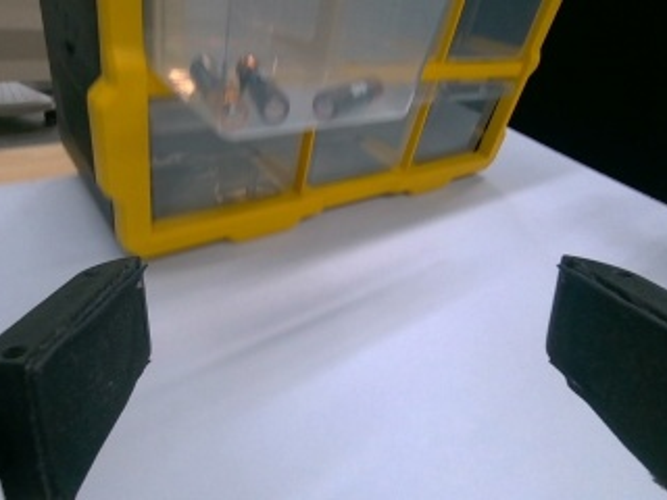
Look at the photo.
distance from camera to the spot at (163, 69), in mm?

199 millimeters

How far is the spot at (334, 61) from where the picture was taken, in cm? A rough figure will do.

20 centimeters

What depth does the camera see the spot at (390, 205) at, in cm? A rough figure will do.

41 centimeters

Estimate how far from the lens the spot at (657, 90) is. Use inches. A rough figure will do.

34 inches

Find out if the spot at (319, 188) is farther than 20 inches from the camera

No

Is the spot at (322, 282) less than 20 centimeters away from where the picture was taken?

No

